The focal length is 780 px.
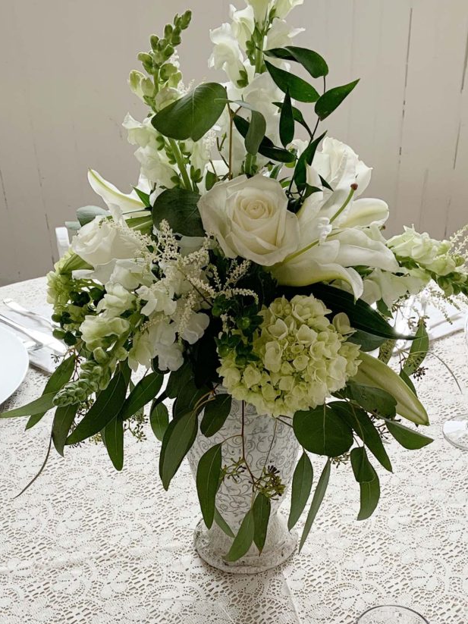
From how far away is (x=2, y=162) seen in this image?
8.62 feet

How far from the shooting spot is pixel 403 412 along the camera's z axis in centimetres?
74

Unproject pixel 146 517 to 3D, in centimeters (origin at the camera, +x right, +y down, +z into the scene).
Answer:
(-10, 25, 94)

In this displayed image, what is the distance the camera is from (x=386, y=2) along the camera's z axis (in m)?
2.15

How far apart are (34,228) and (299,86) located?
85.0 inches

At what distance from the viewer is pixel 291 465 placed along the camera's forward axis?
2.81 feet

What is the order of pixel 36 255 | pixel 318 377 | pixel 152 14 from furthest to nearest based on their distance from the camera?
pixel 36 255 > pixel 152 14 > pixel 318 377

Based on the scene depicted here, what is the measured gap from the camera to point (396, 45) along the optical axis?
86.7 inches

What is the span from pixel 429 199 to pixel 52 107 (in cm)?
124

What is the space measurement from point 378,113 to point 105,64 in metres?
0.85

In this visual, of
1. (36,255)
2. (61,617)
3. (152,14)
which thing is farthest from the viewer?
(36,255)

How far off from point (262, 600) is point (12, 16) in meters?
2.10

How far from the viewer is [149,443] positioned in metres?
1.08

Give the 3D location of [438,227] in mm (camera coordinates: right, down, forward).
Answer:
(644, -265, 2426)

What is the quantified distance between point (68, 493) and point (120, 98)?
5.64 feet

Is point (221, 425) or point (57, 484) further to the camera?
point (57, 484)

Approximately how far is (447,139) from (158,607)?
1837 millimetres

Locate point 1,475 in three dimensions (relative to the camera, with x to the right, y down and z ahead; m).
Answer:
(-0.30, 0.21, 1.00)

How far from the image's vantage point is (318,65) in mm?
696

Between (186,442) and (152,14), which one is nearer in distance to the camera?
(186,442)

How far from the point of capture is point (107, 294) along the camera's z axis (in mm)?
702

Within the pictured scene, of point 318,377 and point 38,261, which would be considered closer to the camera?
point 318,377

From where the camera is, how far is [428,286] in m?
0.83
